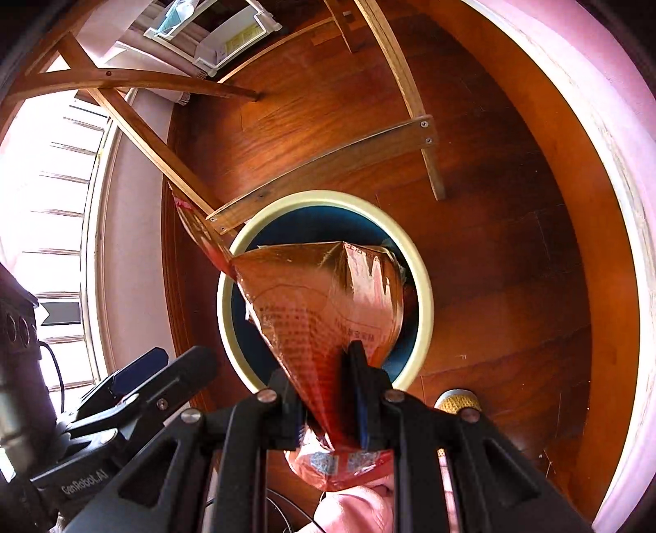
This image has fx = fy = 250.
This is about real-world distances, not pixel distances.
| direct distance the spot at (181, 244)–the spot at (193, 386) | 73.9 centimeters |
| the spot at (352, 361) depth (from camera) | 9.6 centimeters |
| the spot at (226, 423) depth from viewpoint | 6.8 centimeters |
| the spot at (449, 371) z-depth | 40.3 centimeters |
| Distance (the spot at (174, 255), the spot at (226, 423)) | 75.7 centimeters |
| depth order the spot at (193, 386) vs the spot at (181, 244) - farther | the spot at (181, 244) |
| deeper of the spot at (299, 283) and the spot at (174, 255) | the spot at (174, 255) |
